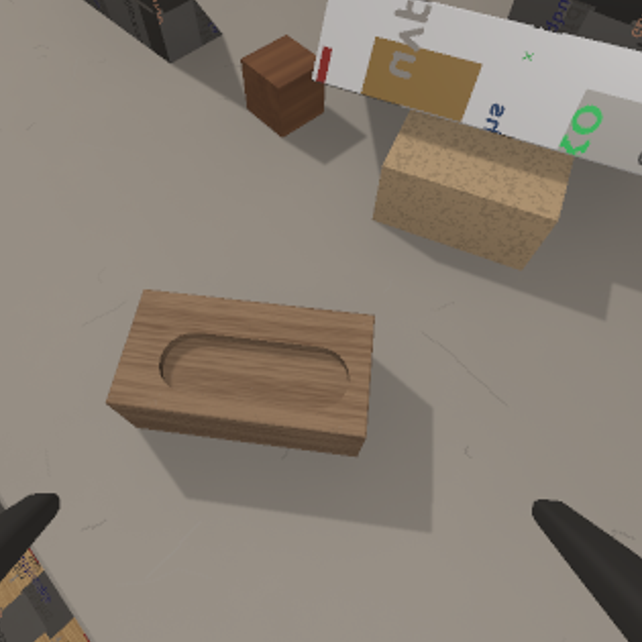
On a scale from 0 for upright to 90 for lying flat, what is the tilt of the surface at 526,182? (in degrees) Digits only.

90

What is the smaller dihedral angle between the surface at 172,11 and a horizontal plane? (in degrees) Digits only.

90

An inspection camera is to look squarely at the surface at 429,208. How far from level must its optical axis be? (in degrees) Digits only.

0

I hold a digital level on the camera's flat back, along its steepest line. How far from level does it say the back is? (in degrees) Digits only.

27

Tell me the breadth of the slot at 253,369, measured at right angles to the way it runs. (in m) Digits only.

0.02

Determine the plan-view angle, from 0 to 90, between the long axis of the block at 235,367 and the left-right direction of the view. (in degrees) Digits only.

7

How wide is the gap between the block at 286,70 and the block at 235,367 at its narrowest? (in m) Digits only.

0.12

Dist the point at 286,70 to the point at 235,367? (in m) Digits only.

0.15

